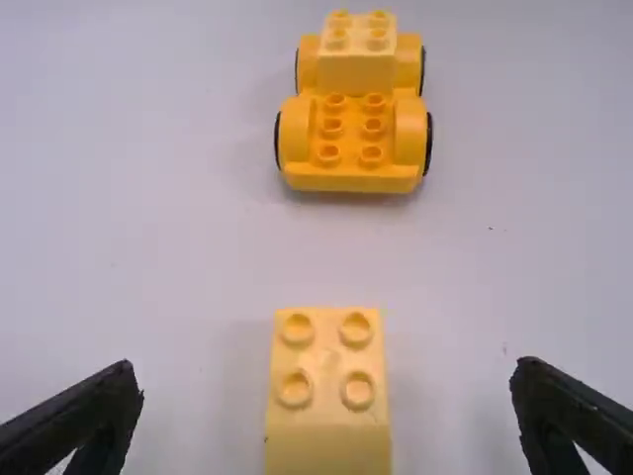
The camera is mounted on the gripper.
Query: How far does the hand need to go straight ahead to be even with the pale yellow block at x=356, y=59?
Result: roughly 10 centimeters
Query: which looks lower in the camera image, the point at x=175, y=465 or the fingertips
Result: the point at x=175, y=465
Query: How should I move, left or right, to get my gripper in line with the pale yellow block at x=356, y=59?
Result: right
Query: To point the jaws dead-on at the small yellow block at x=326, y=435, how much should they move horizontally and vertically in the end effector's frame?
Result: left by 0 centimeters; down by 1 centimeter
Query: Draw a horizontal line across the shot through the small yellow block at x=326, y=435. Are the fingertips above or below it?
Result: above
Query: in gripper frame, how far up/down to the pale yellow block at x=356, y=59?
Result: up by 7 centimeters
